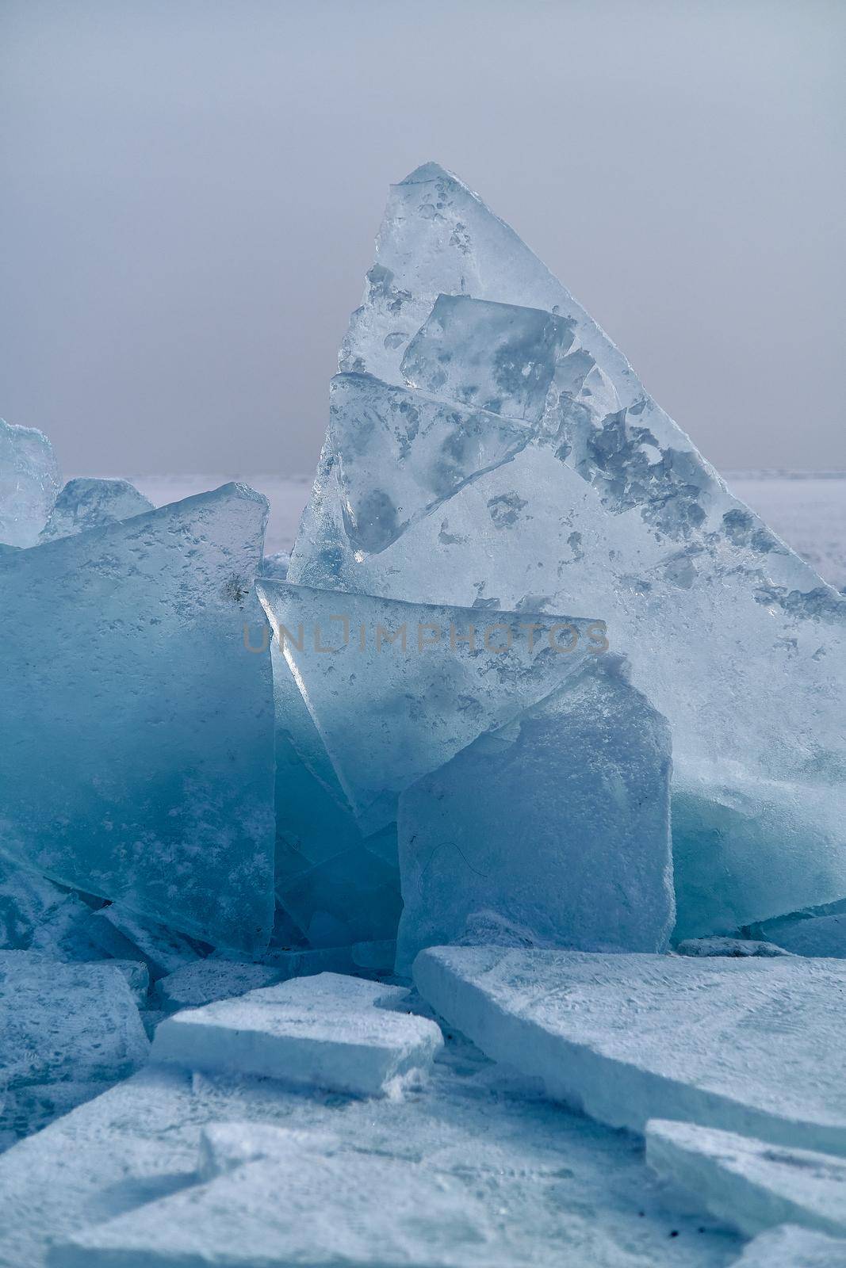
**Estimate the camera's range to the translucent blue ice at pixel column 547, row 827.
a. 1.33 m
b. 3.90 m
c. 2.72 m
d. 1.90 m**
c. 2.72 m

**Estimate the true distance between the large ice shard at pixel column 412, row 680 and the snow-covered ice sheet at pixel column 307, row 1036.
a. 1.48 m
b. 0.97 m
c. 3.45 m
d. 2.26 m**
b. 0.97 m

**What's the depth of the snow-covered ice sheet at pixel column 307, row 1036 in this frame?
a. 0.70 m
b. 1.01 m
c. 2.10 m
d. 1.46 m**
c. 2.10 m

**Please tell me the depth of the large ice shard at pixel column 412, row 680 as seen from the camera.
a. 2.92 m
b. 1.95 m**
a. 2.92 m

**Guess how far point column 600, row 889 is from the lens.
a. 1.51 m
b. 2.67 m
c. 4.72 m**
b. 2.67 m

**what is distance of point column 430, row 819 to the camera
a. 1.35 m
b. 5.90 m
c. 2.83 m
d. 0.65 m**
c. 2.83 m

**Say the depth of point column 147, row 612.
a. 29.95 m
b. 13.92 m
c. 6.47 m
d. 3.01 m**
d. 3.01 m

